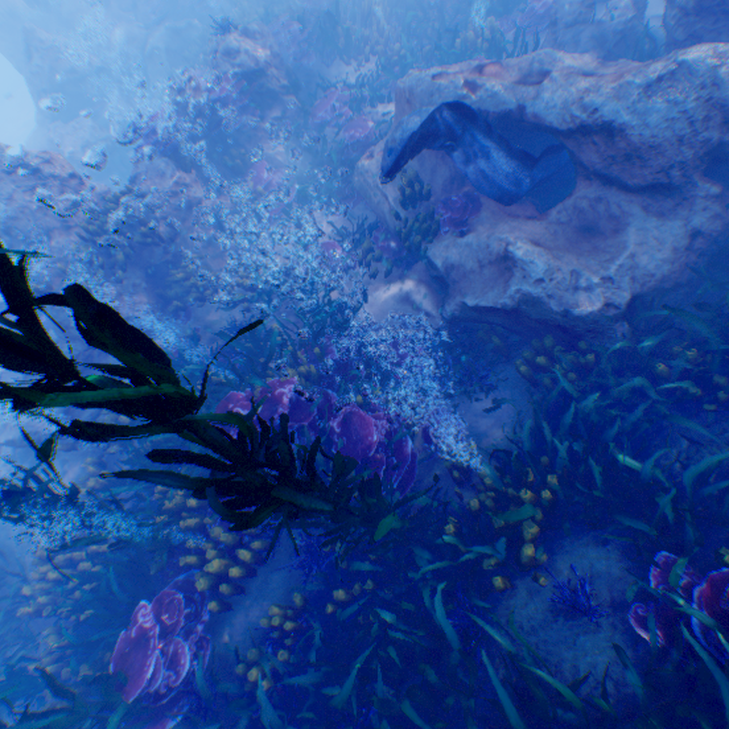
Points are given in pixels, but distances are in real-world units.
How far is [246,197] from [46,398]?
31.3 feet

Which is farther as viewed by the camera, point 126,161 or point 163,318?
point 126,161

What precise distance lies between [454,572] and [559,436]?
7.48ft

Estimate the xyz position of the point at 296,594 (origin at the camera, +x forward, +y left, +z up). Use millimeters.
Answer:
(5895, 917, -3101)

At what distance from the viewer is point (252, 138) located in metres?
10.4

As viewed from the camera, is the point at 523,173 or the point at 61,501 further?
the point at 523,173

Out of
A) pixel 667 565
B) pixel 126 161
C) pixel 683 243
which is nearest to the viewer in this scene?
pixel 667 565

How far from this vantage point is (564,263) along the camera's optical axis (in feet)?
20.4

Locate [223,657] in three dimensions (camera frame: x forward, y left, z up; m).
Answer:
(6.18, 1.98, -4.10)

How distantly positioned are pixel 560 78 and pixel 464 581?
24.7 feet

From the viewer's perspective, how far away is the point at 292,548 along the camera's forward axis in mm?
6652

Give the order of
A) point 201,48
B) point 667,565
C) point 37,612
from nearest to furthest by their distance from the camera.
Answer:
point 667,565, point 37,612, point 201,48

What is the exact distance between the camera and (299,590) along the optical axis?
6.34m

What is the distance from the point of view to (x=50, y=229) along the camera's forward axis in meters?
8.93

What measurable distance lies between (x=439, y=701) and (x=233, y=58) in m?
12.8

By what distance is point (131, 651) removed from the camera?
19.4 ft

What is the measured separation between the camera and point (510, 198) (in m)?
7.12

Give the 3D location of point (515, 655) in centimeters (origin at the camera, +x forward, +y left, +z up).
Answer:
(445, -154, -295)

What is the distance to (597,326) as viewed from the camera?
6.19m

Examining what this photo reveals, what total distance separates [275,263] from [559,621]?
8383 mm

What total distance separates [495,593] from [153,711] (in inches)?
195

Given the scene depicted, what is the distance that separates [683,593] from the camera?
14.1ft

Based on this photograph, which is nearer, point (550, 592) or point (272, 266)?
point (550, 592)
